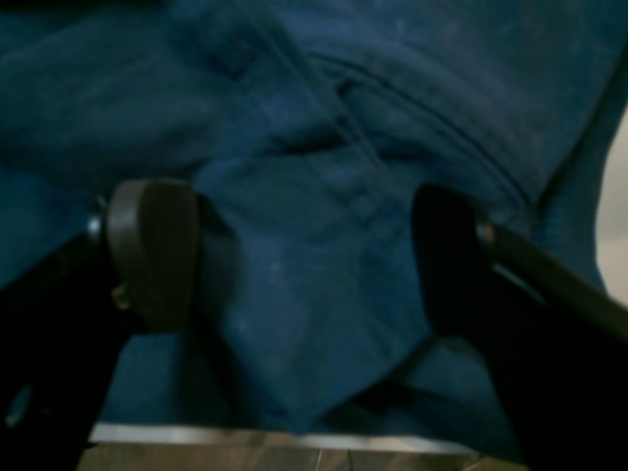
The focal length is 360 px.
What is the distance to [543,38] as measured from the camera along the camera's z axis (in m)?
0.10

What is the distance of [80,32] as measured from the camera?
0.08 meters

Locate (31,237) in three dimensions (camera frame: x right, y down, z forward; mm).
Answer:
(-74, 1, 91)

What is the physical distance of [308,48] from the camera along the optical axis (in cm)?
8.7

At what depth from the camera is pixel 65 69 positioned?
8.2cm

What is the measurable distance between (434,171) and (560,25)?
6.2 centimetres

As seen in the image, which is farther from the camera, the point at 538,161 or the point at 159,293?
the point at 538,161

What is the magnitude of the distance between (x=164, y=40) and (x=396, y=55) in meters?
0.06

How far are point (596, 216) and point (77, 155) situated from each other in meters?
0.17

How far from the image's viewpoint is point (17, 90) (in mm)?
80

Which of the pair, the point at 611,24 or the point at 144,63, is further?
the point at 611,24

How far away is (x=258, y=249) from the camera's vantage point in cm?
9.4

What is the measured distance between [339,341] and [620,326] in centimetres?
5.8

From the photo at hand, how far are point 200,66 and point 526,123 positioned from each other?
0.291 feet

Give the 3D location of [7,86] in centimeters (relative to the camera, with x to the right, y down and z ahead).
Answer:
(-7.1, -3.4, 8.0)

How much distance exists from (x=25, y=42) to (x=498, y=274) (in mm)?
115

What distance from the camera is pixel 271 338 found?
0.09 metres

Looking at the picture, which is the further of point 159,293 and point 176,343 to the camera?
point 176,343

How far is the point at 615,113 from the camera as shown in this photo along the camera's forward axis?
0.459 feet

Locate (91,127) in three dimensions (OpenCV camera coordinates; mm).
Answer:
(-53, -26, 84)

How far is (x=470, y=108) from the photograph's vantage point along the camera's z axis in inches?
3.59
